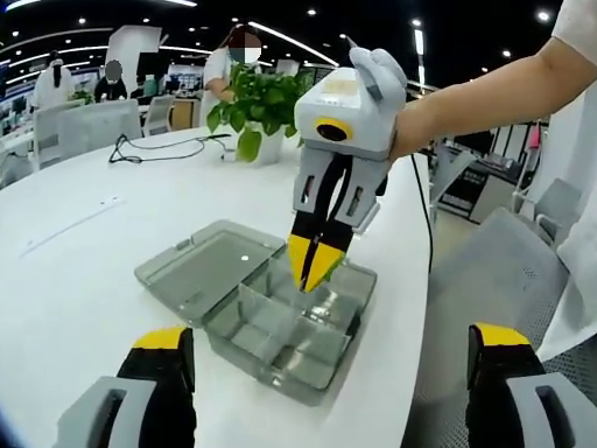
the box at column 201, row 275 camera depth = 25.8 cm
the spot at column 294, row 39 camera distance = 409.8 cm
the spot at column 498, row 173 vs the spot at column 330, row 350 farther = the spot at column 498, row 173
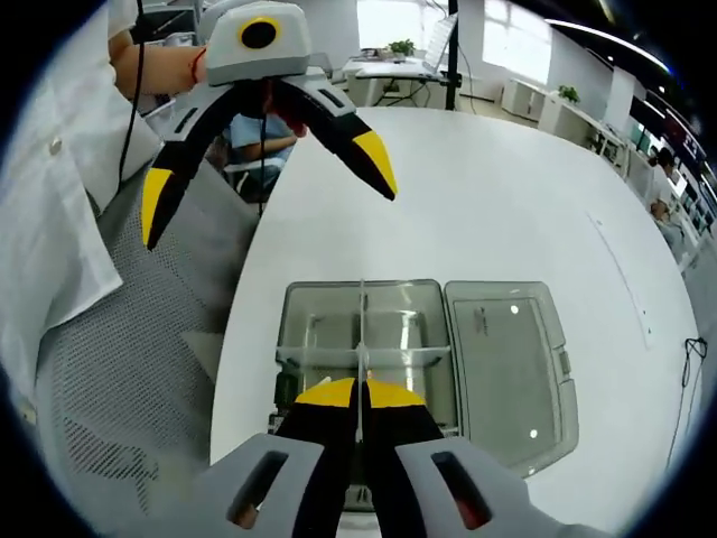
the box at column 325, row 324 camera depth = 20.2 cm
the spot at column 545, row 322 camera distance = 16.0 cm
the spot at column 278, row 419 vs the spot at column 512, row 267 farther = the spot at column 512, row 267
